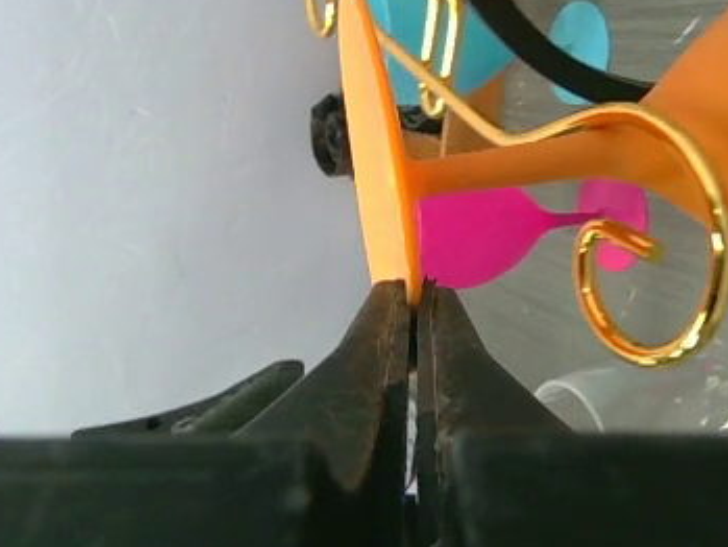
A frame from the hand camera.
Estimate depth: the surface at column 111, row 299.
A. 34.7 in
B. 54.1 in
A
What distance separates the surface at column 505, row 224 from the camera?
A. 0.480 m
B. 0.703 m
A
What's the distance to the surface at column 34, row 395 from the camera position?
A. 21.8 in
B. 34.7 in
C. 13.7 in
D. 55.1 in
B
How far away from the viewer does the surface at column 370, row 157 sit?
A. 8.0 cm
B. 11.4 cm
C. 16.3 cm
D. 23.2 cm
C
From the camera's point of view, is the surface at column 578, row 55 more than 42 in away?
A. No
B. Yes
A
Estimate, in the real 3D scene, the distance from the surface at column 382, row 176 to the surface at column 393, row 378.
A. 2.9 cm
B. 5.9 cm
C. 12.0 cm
B
